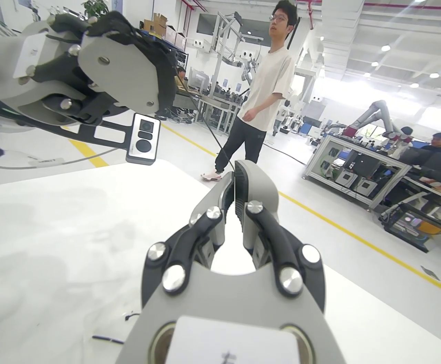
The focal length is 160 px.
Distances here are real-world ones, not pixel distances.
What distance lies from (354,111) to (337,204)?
463.6cm

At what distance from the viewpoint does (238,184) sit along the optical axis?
0.114 metres

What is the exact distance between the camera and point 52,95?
10.9 cm

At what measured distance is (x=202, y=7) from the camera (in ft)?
17.968

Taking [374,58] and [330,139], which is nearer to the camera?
[330,139]

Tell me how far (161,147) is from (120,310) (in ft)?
7.638

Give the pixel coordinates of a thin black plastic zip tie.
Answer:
[216,137]

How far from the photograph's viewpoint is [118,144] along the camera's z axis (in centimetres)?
20.8

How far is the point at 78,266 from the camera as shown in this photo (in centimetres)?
24.0

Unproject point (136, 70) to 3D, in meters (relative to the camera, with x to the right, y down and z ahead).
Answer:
(-0.067, -0.069, 0.105)

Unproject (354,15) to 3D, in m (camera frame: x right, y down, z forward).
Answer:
(2.961, -3.808, 3.749)

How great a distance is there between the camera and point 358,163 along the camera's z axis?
276.2 cm

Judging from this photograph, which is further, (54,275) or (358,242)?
(358,242)

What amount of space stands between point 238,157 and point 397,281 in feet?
8.074

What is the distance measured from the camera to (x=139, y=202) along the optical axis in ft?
1.297

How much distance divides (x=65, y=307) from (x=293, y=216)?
1.880 m

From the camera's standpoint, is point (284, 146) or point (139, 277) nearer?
point (139, 277)

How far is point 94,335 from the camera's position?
18.6cm
